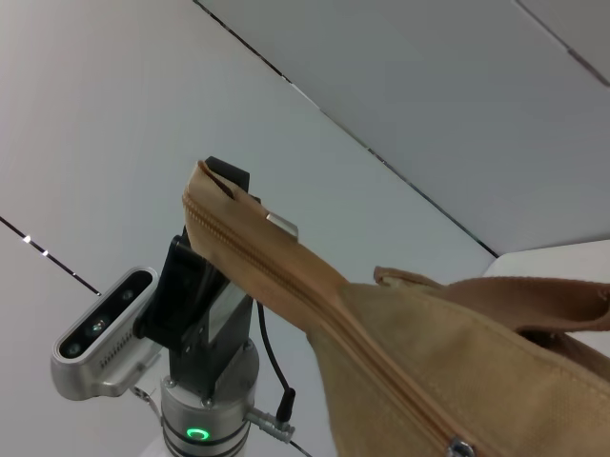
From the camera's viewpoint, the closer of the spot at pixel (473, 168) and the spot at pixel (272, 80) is the spot at pixel (473, 168).
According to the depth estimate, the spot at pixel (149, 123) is 32in from the camera.
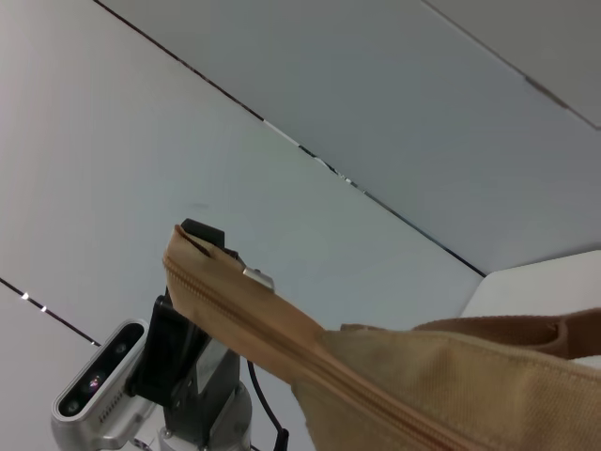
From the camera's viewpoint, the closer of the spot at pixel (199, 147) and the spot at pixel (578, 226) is the spot at pixel (578, 226).
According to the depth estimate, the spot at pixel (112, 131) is 32in from the camera.
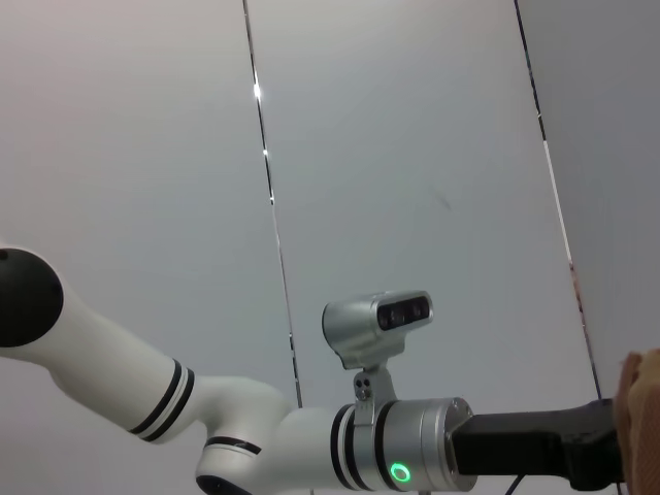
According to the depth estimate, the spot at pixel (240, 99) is 33in from the camera.
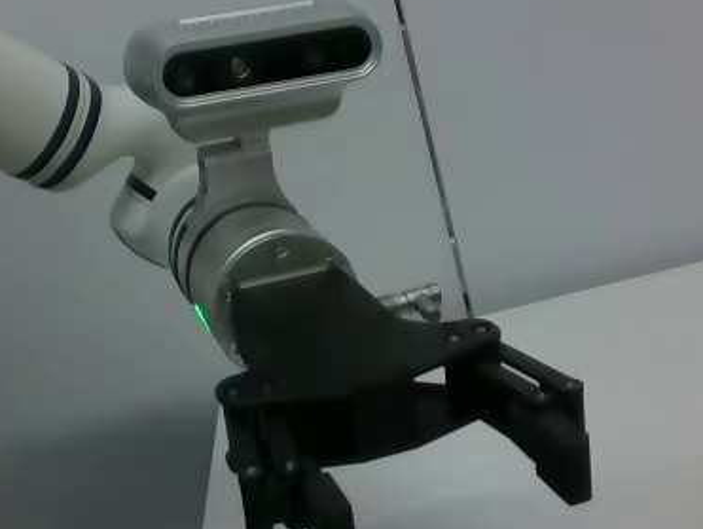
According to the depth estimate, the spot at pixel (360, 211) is 33in from the camera.
